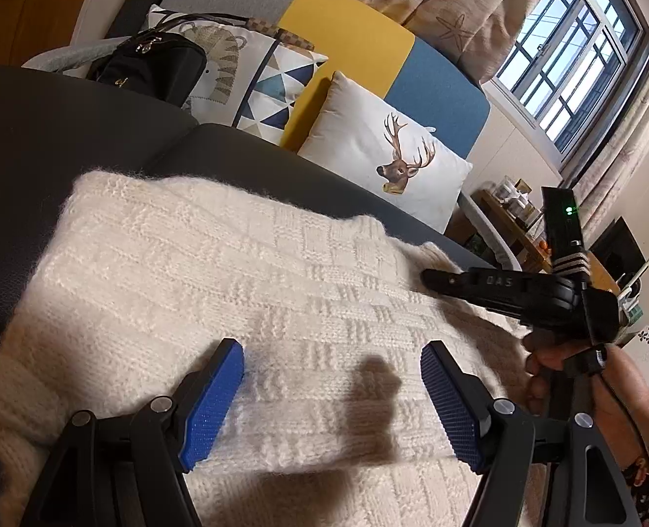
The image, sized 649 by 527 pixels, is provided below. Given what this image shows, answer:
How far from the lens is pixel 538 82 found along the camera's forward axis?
1.194 meters

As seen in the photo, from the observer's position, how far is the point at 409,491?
0.389 feet

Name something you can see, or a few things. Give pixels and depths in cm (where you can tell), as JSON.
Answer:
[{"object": "cream knitted sweater", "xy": [238, 273]}, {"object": "triangle-patterned pillow", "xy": [277, 81], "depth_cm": 63.1}, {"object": "deer pillow", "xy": [385, 170], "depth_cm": 77.2}, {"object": "black bag", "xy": [149, 64], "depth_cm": 47.0}]

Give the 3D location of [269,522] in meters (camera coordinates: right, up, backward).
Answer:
(-0.023, -0.108, -0.091)

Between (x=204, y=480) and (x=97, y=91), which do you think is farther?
(x=97, y=91)

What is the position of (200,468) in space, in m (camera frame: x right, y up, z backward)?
(-0.051, -0.083, -0.095)

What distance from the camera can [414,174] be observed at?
2.636 ft

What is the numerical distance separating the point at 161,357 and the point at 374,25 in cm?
98.2

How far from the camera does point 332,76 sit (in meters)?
0.718

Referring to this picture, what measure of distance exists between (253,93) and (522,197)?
125.9 centimetres

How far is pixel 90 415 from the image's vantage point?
0.070 meters

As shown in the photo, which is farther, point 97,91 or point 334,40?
point 334,40

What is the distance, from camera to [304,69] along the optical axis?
642 millimetres

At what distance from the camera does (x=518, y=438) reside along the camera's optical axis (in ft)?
0.208

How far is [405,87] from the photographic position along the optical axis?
80.3 cm

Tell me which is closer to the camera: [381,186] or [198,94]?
[198,94]

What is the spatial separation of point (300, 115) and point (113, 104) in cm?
57.9

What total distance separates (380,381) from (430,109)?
961 millimetres
